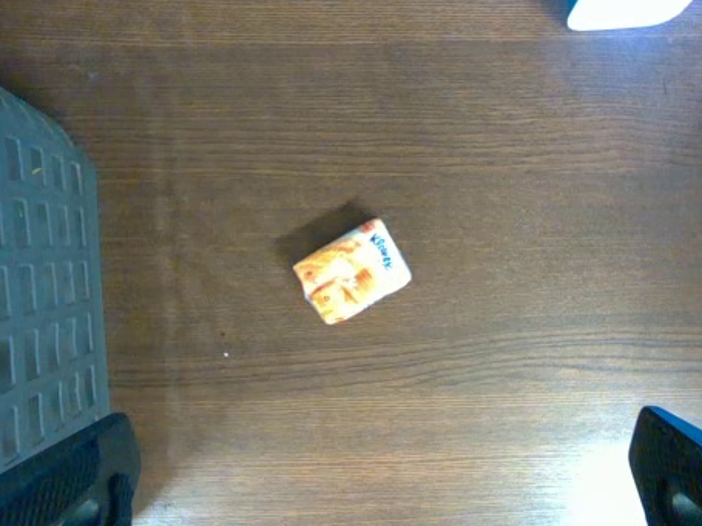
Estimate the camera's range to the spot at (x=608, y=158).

About 39 cm from the camera.

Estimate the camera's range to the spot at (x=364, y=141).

About 40 cm from the camera.

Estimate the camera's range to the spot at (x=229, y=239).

About 40 cm from the camera.

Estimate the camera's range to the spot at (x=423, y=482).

About 40 cm from the camera.

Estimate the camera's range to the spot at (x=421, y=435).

About 40 cm from the camera.

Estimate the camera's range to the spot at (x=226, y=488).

About 41 cm from the camera.

